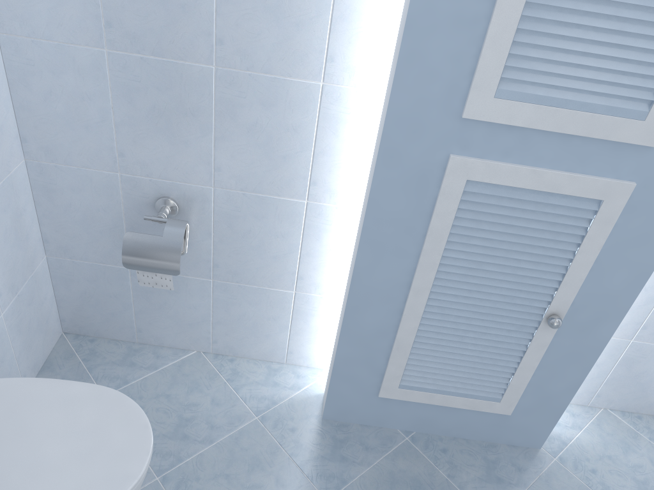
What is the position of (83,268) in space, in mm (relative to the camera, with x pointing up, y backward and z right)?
(-71, -1727, -741)

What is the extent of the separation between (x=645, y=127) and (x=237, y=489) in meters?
1.34

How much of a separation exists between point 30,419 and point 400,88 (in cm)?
105

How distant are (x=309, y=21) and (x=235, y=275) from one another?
2.57 feet

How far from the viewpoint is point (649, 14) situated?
1.00m

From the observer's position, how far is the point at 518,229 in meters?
1.29

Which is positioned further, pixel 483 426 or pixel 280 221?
pixel 483 426

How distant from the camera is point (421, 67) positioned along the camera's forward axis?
109 centimetres

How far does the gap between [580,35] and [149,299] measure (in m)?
1.39

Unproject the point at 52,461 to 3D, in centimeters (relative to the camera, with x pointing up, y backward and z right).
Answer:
(-44, -116, -56)

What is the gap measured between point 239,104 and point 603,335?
110 centimetres

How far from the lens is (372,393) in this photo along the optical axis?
5.52 feet

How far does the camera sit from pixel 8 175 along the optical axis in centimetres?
144

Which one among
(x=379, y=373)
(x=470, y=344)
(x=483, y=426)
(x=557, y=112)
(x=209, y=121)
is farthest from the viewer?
(x=483, y=426)

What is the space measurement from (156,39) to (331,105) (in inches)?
16.7

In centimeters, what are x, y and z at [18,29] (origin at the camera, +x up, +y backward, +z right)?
(49, -130, -71)

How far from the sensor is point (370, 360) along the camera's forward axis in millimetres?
1599

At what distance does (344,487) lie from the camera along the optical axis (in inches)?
63.3

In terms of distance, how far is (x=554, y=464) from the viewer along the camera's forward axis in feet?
5.77

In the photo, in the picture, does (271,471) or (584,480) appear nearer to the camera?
(271,471)

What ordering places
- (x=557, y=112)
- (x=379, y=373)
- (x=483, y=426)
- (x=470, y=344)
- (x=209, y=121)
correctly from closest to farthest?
(x=557, y=112)
(x=209, y=121)
(x=470, y=344)
(x=379, y=373)
(x=483, y=426)

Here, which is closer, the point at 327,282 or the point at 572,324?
the point at 572,324

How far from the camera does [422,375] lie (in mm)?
1612
